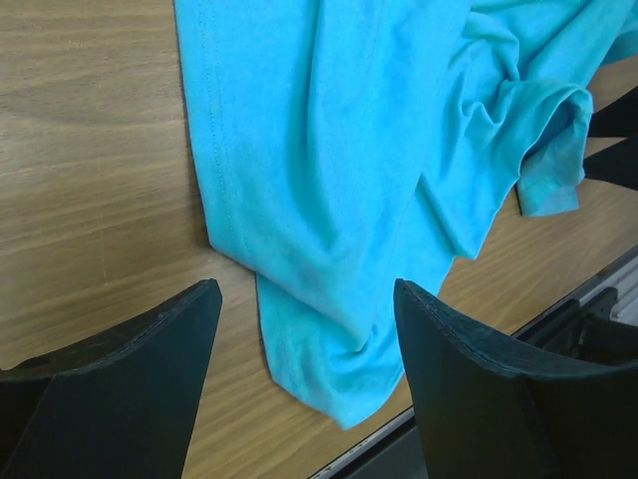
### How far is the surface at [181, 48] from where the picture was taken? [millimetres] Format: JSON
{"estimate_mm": 179}

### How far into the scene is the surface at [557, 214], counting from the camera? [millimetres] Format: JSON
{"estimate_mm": 407}

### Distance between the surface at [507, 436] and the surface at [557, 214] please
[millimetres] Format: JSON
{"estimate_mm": 411}

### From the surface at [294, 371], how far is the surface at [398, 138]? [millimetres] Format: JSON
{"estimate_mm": 158}

